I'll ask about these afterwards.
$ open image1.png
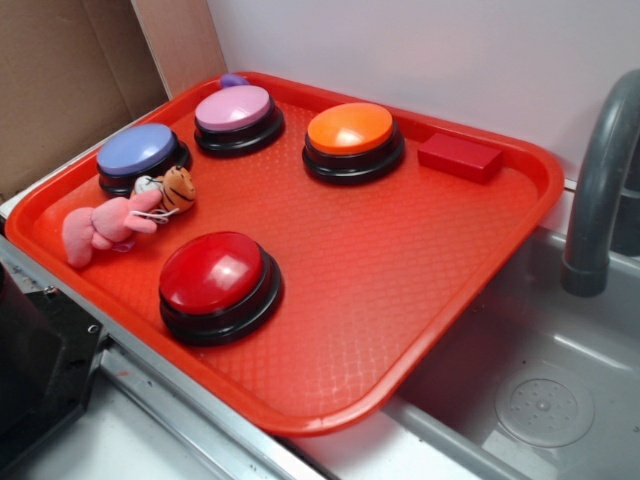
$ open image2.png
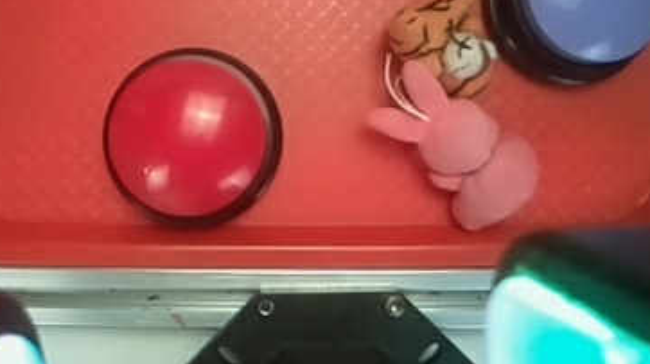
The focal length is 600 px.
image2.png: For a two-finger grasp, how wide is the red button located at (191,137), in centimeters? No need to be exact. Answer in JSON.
{"result_cm": 8}

